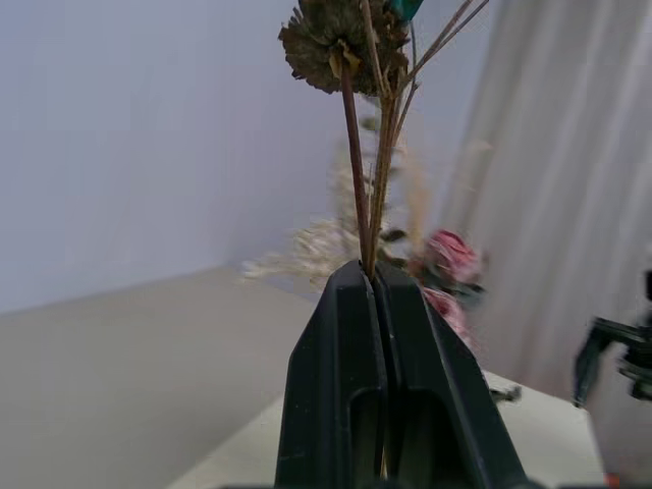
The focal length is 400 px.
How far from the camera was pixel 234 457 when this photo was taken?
398 mm

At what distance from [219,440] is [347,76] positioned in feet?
1.364

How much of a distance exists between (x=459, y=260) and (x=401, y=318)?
178 millimetres

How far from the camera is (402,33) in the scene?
10.0 cm

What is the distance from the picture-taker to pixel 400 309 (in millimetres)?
73

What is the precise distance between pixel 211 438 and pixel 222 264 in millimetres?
558

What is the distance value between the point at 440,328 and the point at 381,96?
6.3cm

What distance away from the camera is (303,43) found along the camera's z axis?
0.107m

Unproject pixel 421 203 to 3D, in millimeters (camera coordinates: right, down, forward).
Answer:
(58, -27, 247)

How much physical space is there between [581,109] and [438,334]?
154.9 centimetres

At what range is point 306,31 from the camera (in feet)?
0.340

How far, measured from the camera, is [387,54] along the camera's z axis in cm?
10.0

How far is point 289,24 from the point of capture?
0.352 ft

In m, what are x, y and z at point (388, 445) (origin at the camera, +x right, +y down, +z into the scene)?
(0.010, 0.033, 0.067)

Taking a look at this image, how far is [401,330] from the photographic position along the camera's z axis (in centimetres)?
6.8

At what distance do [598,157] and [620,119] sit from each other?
127mm

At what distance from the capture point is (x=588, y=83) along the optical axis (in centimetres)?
128.3

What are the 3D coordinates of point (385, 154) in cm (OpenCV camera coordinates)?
(1.5, -2.4, 10.3)
